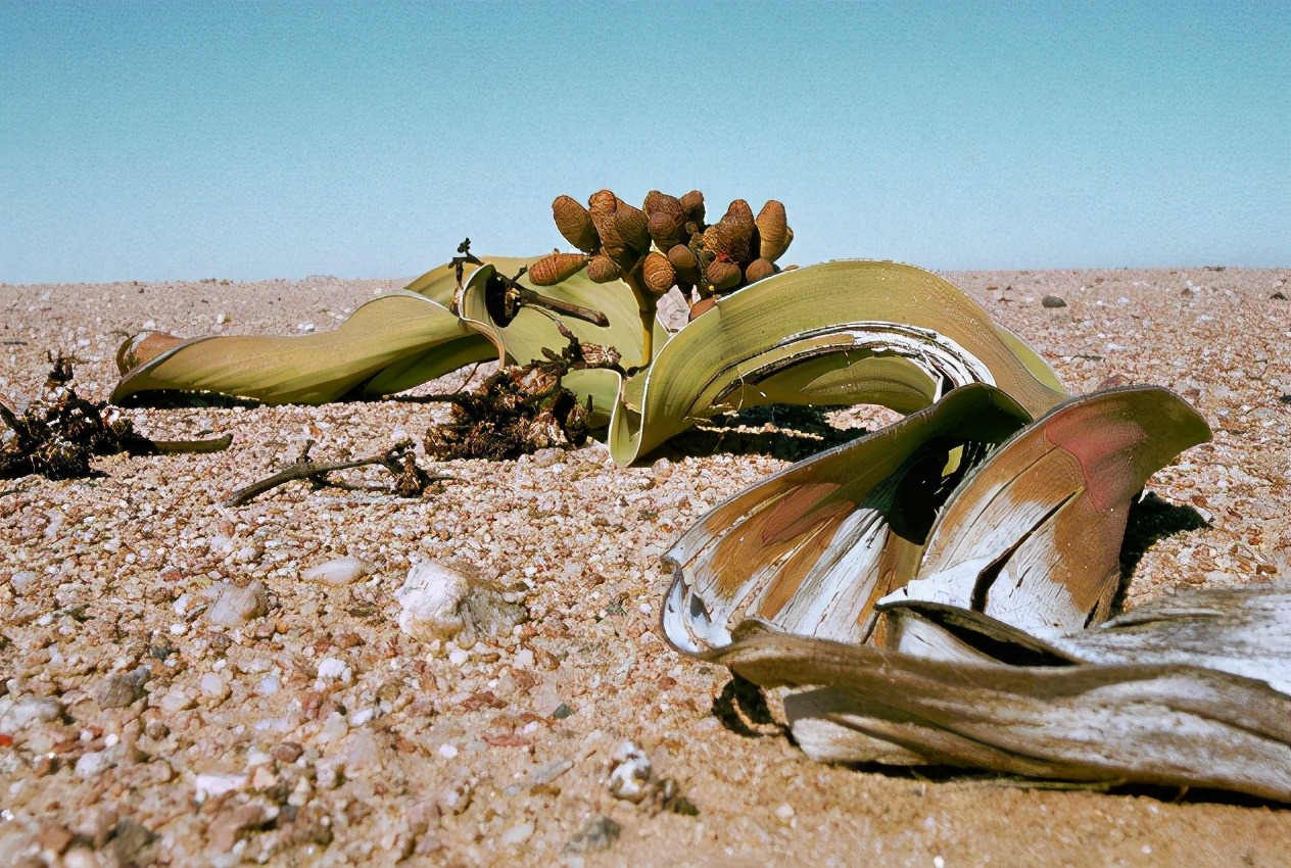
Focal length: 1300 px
Check which of the pebble @ <455, 606> and the shriveled plant debris @ <319, 472> is farther from the camera.
the shriveled plant debris

In the real world, how long is the pebble @ <455, 606>?
6.1 cm

Guess how far the white stone @ <431, 603> is from the lens.
58.9 cm

